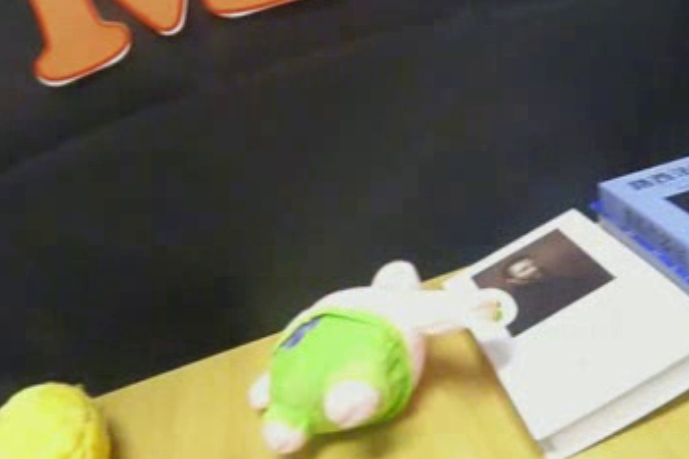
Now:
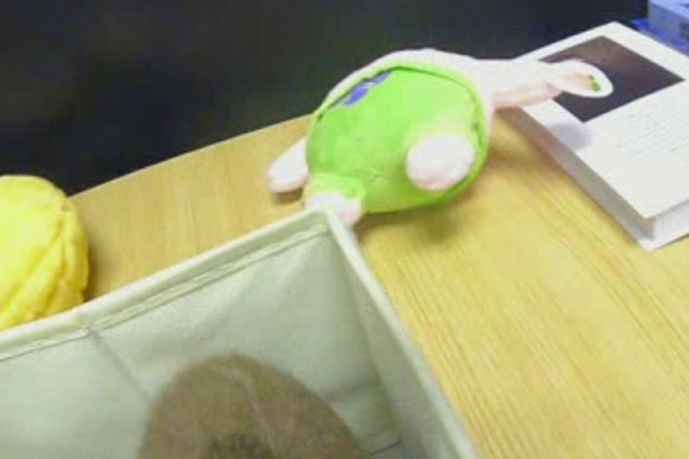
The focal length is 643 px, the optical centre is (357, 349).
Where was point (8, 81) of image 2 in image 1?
[57, 284]
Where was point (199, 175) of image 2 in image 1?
[208, 381]
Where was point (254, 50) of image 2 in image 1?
[260, 259]
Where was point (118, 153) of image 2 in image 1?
[159, 345]
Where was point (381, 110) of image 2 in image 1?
[311, 355]
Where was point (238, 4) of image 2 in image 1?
[241, 219]
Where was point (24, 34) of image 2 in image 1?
[65, 245]
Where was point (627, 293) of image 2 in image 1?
out of view
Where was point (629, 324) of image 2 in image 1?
out of view
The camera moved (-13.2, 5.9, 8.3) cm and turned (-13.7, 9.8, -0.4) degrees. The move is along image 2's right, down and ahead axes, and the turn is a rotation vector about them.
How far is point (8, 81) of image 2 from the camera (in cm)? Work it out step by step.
In image 1: (57, 284)
Lens distortion: too large to triangulate
Estimated depth: about 55.0 cm
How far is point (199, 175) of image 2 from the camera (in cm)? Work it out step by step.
In image 1: (208, 381)
Lens distortion: too large to triangulate
Estimated depth: about 59.7 cm
